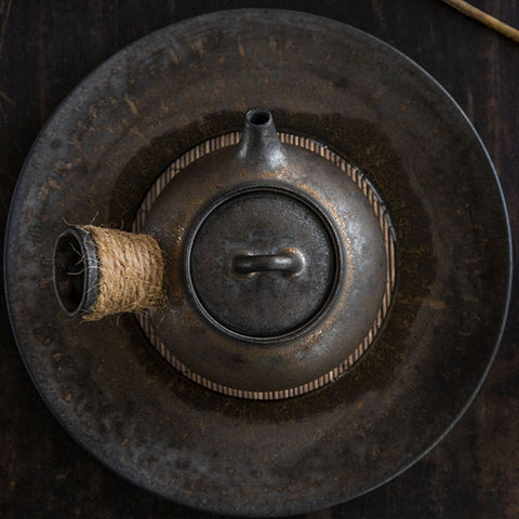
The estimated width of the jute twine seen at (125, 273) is 3.7 centimetres.
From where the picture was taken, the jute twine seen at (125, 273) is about 41.8 centimetres away.
